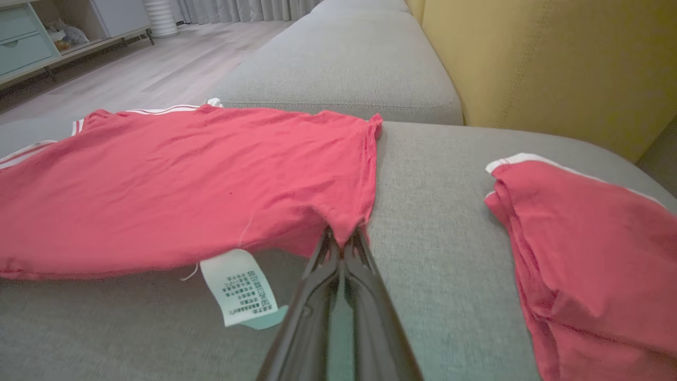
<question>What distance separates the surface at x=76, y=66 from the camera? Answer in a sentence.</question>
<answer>The surface at x=76, y=66 is at a depth of 2002 millimetres.</answer>
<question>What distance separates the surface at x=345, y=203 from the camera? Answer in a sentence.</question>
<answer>The surface at x=345, y=203 is at a depth of 210 millimetres.</answer>
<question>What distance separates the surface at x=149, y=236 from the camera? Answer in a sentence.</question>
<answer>The surface at x=149, y=236 is at a depth of 190 millimetres.</answer>
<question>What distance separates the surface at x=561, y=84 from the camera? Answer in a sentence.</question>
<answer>The surface at x=561, y=84 is at a depth of 379 millimetres.</answer>
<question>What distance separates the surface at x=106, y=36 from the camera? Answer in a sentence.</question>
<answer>The surface at x=106, y=36 is at a depth of 1952 millimetres.</answer>
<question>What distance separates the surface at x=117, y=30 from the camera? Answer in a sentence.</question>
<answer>The surface at x=117, y=30 is at a depth of 2018 millimetres.</answer>
